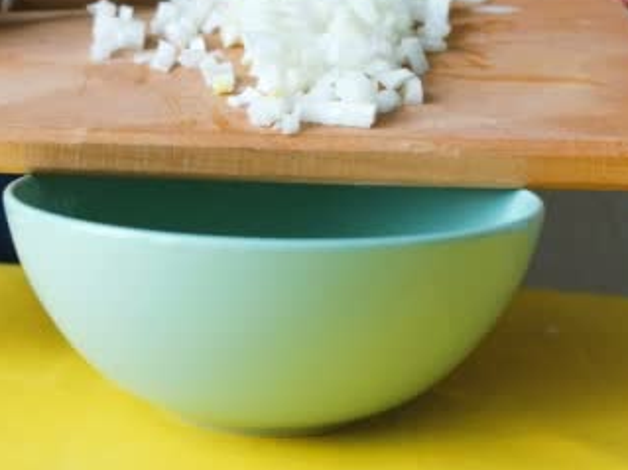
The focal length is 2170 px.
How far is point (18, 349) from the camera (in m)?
0.918
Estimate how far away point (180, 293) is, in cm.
77.0
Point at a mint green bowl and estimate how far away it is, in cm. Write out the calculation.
Position in the image: (270, 290)
Edge pixels: (30, 282), (510, 293)
Size in the image = sqrt((510 - 30)^2 + (293 - 282)^2) = 480 px
Physical size: about 17.5 cm
Depth = focal length * physical size / size in the image = 2170 * 17.5 / 480 = 79.1 cm
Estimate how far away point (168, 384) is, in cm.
80.1
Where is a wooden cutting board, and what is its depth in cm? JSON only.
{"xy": [172, 122], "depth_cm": 83.3}
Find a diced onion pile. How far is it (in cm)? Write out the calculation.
Position in the image: (294, 36)
Edge pixels: (93, 32), (447, 36)
Size in the image = sqrt((447 - 93)^2 + (36 - 32)^2) = 354 px
Physical size: about 15.3 cm
Depth = focal length * physical size / size in the image = 2170 * 15.3 / 354 = 93.8 cm
